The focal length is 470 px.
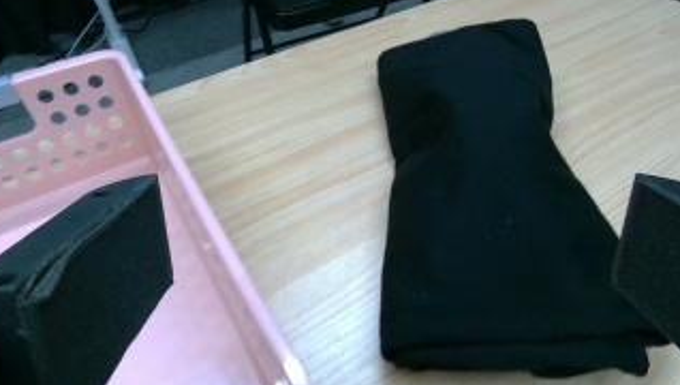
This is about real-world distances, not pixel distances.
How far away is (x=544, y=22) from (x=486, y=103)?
0.826 ft

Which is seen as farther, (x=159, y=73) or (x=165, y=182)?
(x=159, y=73)

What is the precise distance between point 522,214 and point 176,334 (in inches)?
7.36

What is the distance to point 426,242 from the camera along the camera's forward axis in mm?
231

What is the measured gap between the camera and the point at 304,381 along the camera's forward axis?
5.56 inches

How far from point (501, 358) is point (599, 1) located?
0.45 meters

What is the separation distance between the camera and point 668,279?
3.06 inches

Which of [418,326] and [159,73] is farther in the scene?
[159,73]

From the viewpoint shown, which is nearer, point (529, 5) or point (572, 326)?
point (572, 326)

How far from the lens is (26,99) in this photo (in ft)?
0.95

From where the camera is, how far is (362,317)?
0.25 metres

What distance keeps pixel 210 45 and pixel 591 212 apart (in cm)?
177.2

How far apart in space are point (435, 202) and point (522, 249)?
0.05 metres

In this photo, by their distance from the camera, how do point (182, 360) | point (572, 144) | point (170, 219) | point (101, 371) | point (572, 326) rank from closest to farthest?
1. point (101, 371)
2. point (572, 326)
3. point (182, 360)
4. point (170, 219)
5. point (572, 144)

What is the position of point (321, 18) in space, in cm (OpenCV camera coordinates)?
(-4.0, -39.2, 104.2)

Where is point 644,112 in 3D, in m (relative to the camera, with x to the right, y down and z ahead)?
(0.237, -0.062, 0.351)

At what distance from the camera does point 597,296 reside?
0.20 metres

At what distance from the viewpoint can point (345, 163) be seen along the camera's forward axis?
0.33 meters

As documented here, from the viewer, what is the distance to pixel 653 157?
31.5 centimetres

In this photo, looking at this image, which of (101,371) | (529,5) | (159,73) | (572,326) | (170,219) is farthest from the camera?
(159,73)

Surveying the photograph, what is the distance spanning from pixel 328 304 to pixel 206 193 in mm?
125

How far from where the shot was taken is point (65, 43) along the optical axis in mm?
1876

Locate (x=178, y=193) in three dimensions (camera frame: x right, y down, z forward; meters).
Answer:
(-0.088, 0.001, 0.257)
